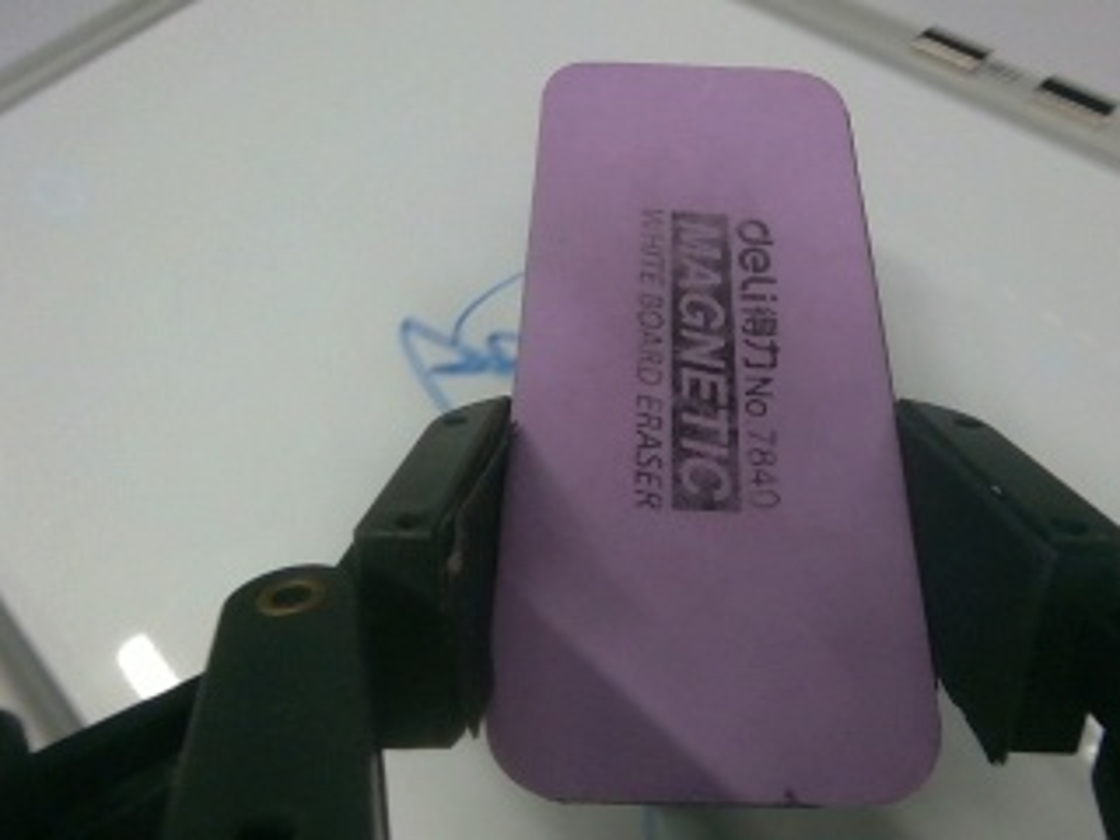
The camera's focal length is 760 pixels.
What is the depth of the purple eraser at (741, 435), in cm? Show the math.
Actual size ≈ 4.1 cm
Edge pixels: (519, 435), (894, 435)
Size in the image = 894 - 519 = 375 px
Depth = focal length × actual size / size in the image = 760 × 4.1 / 375 = 8.3 cm
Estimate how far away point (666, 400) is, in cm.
8.3
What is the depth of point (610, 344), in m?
0.085
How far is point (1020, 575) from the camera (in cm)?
6.7
